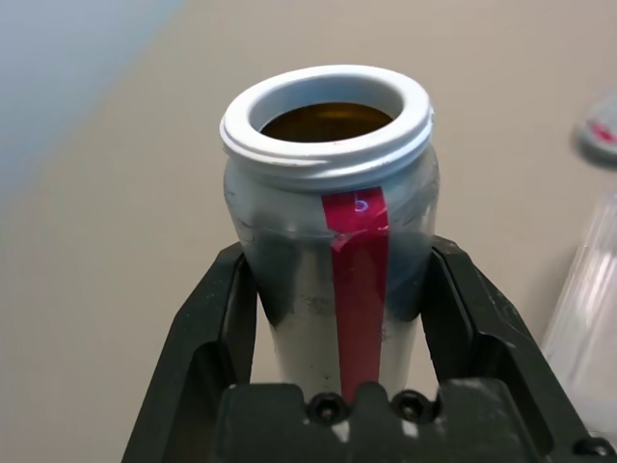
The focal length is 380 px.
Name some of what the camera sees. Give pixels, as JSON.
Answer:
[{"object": "grey cap", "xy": [600, 134]}, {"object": "box", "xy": [588, 300]}]

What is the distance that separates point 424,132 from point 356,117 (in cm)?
2.5

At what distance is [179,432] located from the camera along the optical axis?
0.066 meters

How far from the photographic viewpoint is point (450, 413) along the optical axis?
2.30 inches

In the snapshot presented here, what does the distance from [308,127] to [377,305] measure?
0.162 feet

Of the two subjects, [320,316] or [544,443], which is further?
[320,316]

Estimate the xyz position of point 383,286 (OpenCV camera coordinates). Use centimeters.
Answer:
(1.7, 1.3, 8.8)

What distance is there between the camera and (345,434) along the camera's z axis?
5.7cm

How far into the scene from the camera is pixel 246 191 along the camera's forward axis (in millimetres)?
82

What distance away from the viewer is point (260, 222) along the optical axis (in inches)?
3.22

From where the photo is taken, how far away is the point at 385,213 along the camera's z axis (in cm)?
7.7

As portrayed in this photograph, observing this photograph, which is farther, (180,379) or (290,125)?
(290,125)

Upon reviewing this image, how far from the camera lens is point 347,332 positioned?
3.73 inches

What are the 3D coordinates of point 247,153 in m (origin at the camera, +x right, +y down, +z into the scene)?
(-0.012, -0.016, 0.075)

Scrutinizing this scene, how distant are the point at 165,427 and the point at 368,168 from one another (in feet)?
0.192

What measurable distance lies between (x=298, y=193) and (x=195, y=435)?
0.051m

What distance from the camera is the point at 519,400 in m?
0.068
